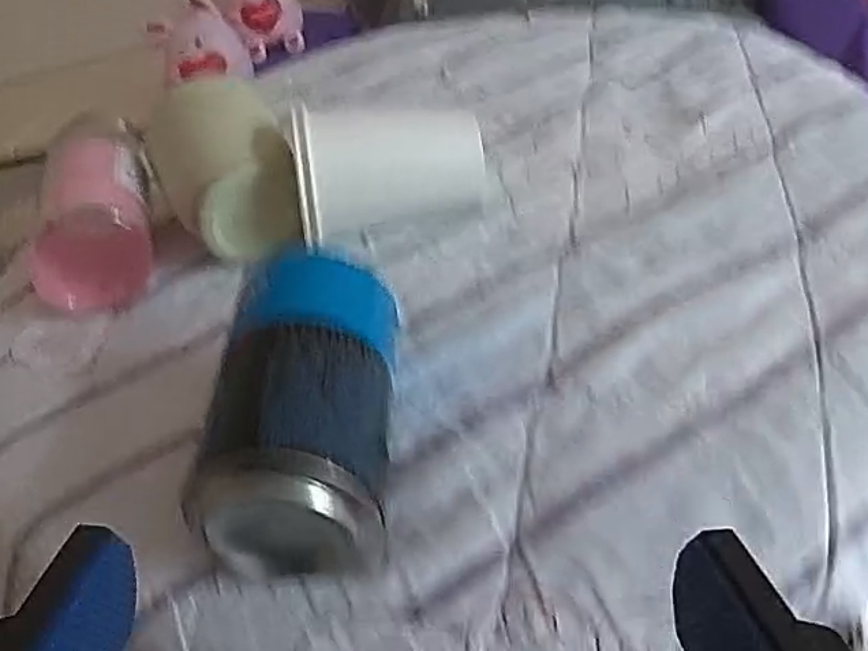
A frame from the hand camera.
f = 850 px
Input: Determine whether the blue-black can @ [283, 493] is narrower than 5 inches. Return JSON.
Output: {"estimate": true}
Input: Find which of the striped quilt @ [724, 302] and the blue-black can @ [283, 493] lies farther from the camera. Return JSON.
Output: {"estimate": "striped quilt"}
